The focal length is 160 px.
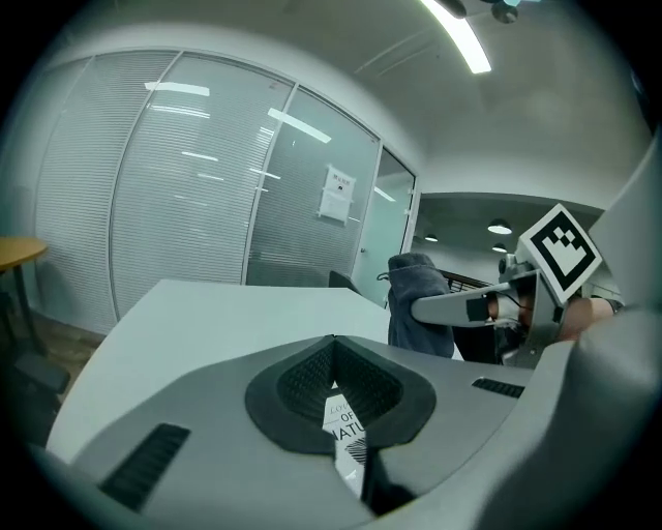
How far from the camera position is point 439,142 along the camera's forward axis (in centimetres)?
200.2

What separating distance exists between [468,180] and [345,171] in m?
1.84

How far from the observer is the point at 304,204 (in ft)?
4.22

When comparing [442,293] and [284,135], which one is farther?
[284,135]

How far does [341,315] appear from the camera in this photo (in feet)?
2.04

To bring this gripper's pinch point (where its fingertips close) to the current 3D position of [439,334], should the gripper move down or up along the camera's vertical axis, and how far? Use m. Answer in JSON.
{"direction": "down", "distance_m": 0.022}

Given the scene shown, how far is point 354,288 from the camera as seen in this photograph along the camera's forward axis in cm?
103.7

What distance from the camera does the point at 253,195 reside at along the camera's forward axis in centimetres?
103.4

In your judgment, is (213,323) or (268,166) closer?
(213,323)

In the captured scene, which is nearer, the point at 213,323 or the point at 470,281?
the point at 213,323

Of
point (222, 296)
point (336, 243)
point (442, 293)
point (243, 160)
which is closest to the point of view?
point (442, 293)

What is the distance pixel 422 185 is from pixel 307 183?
2.12 m

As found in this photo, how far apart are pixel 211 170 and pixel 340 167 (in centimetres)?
112.1

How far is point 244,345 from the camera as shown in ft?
1.06

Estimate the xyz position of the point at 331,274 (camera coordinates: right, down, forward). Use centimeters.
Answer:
(-1.9, 9.8, 127.2)

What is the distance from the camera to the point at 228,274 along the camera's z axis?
104.8 cm

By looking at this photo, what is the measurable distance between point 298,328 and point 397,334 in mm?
369

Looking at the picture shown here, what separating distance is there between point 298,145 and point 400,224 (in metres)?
1.85

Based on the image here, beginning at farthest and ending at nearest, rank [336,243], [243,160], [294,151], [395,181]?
[395,181] > [336,243] > [294,151] > [243,160]

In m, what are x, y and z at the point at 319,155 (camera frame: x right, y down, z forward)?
(-0.133, -0.966, 1.244)

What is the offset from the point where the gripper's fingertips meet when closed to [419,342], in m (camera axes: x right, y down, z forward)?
(0.081, 0.029, 0.031)

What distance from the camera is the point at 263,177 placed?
1038 millimetres

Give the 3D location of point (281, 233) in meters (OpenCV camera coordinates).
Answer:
(-0.428, -0.243, 1.238)

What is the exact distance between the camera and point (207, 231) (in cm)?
90.7

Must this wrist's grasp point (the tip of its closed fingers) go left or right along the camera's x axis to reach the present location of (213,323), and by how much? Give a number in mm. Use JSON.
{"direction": "left", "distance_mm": 344}

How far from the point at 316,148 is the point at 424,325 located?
1543 millimetres

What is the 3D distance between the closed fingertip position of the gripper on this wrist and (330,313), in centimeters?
53.6
